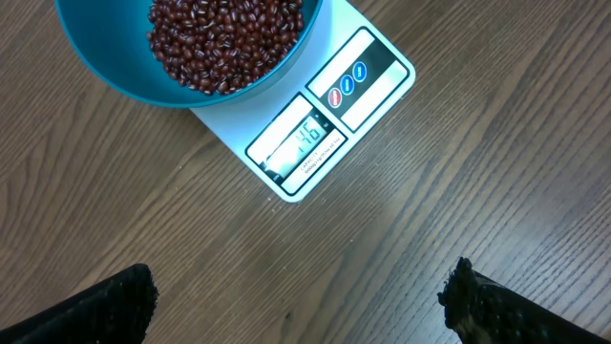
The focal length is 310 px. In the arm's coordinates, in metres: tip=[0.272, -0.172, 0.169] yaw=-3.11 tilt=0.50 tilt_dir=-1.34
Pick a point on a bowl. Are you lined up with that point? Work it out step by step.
Bowl: at (107, 25)
Spot straight below the gripper: (327, 218)
Gap right in the image ≈ -0.152 m
Gap up in the image ≈ 0.140 m
Image right, in the arm's axes = (cos(yaw), sin(yaw)) = (cos(-3.11), sin(-3.11)) = (-1.000, -0.032)
Image up, in the arm's axes = (-sin(yaw), cos(yaw)) = (0.032, -1.000)
Move = gap right · image right + gap up · image up = -0.152 · (-1.000, -0.032) + 0.140 · (0.032, -1.000) = (0.156, -0.135) m
New position = tip + move = (0.272, -0.172) + (0.156, -0.135) = (0.428, -0.307) m
Length of the move = √(0.156² + (-0.135)²) = 0.206 m
Lined up (within 0.02 m)? 0.206 ≥ 0.02, so no
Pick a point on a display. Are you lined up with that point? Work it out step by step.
Display: at (308, 134)
Spot straight below the gripper: (327, 218)
Gap right in the image ≈ -0.015 m
Gap up in the image ≈ 0.071 m
Image right, in the arm's axes = (cos(yaw), sin(yaw)) = (cos(-3.11), sin(-3.11)) = (-1.000, -0.032)
Image up, in the arm's axes = (-sin(yaw), cos(yaw)) = (0.032, -1.000)
Move = gap right · image right + gap up · image up = -0.015 · (-1.000, -0.032) + 0.071 · (0.032, -1.000) = (0.017, -0.071) m
New position = tip + move = (0.272, -0.172) + (0.017, -0.071) = (0.289, -0.243) m
Length of the move = √(0.017² + (-0.071)²) = 0.073 m
Lined up (within 0.02 m)? 0.073 ≥ 0.02, so no
